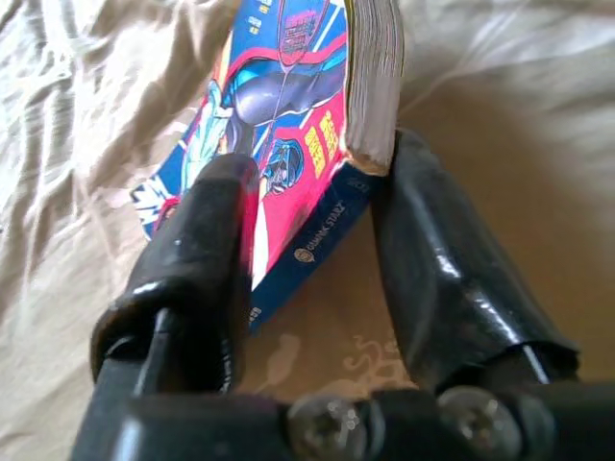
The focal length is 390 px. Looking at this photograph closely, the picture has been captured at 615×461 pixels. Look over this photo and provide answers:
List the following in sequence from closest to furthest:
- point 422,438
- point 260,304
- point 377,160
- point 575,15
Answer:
point 422,438
point 377,160
point 260,304
point 575,15

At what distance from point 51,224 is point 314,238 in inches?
12.34

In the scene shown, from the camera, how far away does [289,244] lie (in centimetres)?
10.1

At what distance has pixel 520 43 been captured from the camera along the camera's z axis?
156mm

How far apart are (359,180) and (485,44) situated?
131 mm

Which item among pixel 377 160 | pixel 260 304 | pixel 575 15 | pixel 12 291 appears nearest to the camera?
pixel 377 160

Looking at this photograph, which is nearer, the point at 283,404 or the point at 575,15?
the point at 283,404

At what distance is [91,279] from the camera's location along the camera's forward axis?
288 mm

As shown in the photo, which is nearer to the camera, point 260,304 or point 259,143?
point 260,304

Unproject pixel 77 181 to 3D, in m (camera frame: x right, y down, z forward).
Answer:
(-0.185, -0.036, 0.310)

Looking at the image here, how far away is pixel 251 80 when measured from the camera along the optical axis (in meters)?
0.179

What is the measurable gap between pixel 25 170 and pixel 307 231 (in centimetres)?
37.2

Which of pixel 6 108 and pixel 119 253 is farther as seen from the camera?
pixel 6 108

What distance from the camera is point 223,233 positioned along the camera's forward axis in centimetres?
6.4

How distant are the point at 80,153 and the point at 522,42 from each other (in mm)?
317

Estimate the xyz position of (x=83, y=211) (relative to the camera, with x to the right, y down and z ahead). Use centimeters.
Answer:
(-17.6, -1.1, 30.2)

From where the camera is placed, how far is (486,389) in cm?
6.9

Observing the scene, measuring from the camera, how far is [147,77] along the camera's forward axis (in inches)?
11.16

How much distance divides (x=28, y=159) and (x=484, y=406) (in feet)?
1.382

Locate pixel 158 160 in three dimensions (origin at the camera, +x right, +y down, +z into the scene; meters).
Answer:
(-0.104, -0.046, 0.271)

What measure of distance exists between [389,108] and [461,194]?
2.7 centimetres

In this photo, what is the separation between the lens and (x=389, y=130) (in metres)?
0.081

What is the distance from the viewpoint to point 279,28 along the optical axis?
0.162 meters
